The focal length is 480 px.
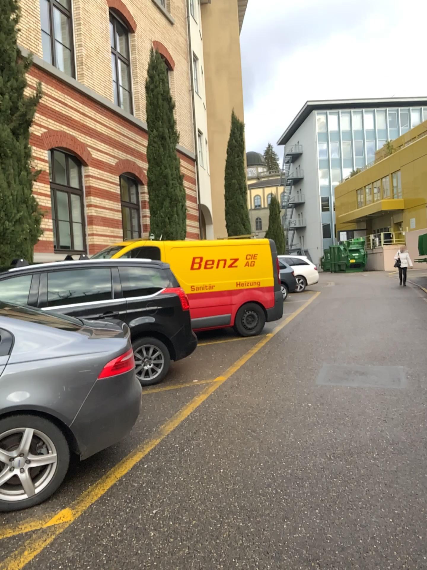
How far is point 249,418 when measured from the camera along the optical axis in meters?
4.31

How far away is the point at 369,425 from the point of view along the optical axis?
4.05 m

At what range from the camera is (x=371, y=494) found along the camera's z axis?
3.02 meters

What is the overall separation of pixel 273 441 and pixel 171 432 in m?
0.89

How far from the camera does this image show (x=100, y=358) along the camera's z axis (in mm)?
3400

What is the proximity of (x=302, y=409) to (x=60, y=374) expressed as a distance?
230cm

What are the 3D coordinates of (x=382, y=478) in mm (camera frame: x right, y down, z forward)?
(1149, 1351, 3221)

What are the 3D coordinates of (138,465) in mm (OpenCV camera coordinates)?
(-552, 1378, 3523)

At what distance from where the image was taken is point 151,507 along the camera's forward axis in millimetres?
2955

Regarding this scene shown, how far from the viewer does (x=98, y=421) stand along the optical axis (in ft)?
11.1

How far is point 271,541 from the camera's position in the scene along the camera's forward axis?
2584 mm

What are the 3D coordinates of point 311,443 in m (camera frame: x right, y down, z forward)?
(0.78, 1.30, 3.78)

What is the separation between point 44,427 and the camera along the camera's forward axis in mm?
3182

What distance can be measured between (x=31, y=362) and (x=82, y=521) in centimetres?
102

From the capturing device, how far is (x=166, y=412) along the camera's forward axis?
4609 mm

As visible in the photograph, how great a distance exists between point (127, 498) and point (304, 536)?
1.15 metres
